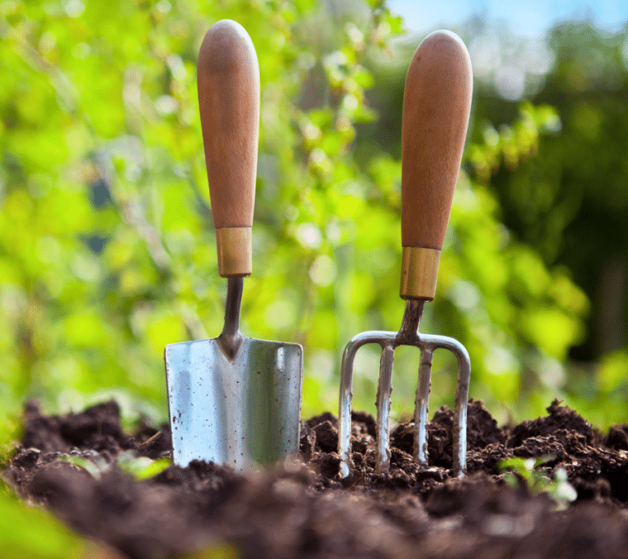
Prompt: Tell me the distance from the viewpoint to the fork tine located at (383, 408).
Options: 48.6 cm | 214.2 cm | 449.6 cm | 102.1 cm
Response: 48.6 cm

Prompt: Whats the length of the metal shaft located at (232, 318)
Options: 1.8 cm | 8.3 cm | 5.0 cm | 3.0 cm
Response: 5.0 cm

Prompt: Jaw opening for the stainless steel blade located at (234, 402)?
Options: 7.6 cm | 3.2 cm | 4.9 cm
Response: 7.6 cm

